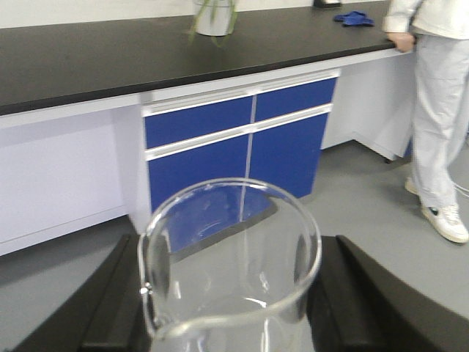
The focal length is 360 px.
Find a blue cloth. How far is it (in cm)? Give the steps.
Location: (352, 15)
Endpoints: (333, 19), (372, 19)
Size in the image = 372 - 333 = 39 px
Actual size: about 16.9 cm
Distance = focal length * actual size / size in the image = 360 * 16.9 / 39 = 156.0 cm
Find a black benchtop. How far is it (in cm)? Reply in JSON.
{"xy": [87, 66], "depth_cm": 101.6}
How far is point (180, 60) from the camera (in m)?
1.101
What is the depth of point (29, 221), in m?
1.364
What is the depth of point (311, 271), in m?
0.102
